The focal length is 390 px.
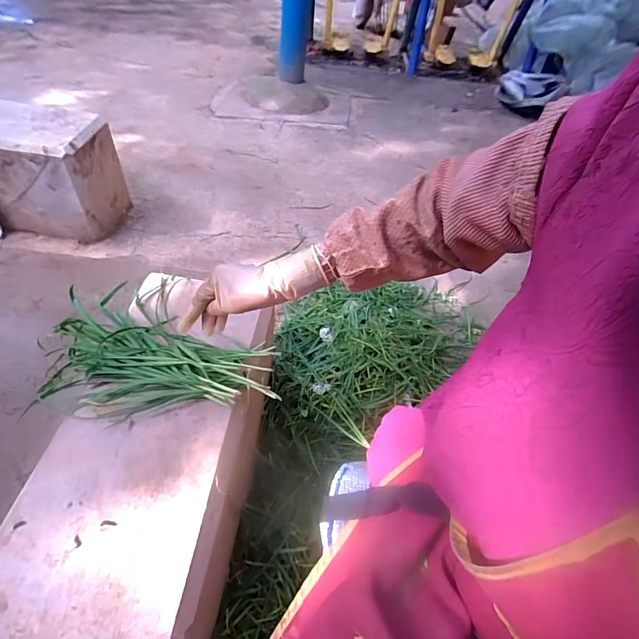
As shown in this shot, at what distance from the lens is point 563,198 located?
0.221 m

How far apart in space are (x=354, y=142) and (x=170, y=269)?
52.56 inches

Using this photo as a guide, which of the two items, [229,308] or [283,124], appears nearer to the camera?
[229,308]

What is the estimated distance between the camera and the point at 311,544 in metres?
0.712

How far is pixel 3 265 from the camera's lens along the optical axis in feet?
3.810

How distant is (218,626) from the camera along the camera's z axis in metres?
0.606

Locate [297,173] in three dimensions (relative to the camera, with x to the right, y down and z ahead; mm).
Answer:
(-101, -646, 1731)

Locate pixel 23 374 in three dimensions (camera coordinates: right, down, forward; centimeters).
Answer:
(-70.9, 13.2, 90.5)

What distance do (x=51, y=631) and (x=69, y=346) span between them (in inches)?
14.91

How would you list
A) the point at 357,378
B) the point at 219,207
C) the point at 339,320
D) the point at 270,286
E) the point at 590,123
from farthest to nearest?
the point at 219,207 > the point at 339,320 > the point at 357,378 > the point at 270,286 > the point at 590,123

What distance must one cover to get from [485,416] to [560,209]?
14.3cm

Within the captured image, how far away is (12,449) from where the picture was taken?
2.511 ft

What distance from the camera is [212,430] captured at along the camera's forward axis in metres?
0.542

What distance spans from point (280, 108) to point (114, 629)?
245.6 centimetres

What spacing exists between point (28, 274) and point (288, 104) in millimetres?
1788

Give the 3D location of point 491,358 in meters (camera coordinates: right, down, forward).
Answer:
(0.125, 0.029, 0.290)

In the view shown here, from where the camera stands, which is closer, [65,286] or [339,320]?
[339,320]

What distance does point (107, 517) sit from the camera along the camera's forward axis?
0.464 m

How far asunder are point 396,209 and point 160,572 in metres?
0.475

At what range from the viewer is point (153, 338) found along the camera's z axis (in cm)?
61.7

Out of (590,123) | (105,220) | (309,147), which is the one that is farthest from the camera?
(309,147)

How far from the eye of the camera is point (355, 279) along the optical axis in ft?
1.377

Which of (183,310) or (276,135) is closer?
(183,310)
